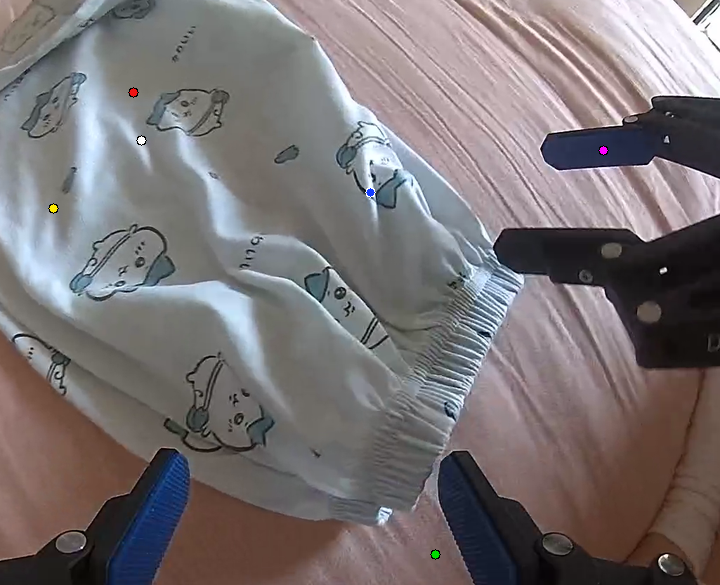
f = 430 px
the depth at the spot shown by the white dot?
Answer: 188 mm
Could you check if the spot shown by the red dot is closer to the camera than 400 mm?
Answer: yes
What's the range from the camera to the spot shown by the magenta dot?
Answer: 178 mm
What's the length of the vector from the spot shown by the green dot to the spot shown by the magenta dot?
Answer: 206 mm
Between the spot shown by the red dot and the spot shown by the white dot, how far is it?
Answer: 36 mm
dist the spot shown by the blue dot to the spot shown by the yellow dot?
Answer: 152 mm
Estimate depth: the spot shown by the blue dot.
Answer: 180 mm
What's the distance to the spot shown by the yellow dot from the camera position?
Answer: 170 mm
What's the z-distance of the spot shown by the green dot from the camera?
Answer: 171 mm
